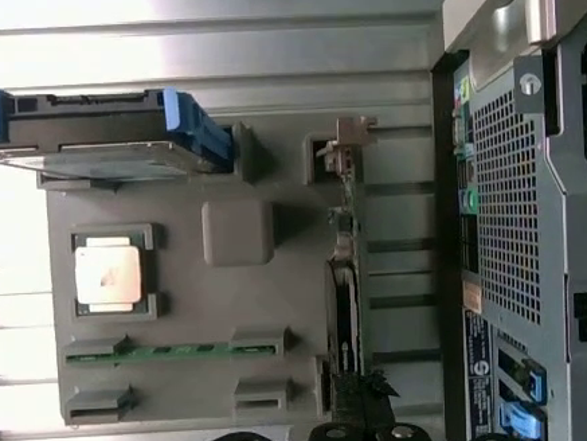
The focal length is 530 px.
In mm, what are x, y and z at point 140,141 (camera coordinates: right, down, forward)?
(-61, -32, 219)

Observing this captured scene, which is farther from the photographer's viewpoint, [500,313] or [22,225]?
[22,225]

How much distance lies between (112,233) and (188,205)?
53 millimetres

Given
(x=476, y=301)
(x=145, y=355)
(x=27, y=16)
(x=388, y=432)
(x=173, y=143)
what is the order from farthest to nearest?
(x=27, y=16) → (x=145, y=355) → (x=476, y=301) → (x=173, y=143) → (x=388, y=432)

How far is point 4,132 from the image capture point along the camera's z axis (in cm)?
22.0

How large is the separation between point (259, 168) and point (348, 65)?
95 mm

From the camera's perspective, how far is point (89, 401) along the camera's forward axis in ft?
1.154

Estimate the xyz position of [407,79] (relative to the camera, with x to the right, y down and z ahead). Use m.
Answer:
(0.080, -0.098, 0.366)

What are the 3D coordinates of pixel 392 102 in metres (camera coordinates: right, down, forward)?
(0.070, -0.082, 0.367)

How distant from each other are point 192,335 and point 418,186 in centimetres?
18.8

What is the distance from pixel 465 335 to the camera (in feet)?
1.147

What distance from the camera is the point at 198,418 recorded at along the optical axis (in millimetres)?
375

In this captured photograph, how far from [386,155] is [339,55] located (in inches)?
3.01

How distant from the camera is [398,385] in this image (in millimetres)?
369

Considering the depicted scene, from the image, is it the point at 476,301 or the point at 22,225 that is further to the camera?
the point at 22,225

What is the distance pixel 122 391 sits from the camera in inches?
14.34

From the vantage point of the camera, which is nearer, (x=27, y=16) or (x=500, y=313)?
(x=500, y=313)

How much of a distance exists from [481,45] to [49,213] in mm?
298

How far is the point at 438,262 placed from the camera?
353 millimetres

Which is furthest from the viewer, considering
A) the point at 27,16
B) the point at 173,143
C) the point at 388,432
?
the point at 27,16

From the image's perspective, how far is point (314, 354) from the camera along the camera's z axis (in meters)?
0.368

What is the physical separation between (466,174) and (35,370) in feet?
1.068

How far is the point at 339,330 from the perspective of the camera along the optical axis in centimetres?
29.1
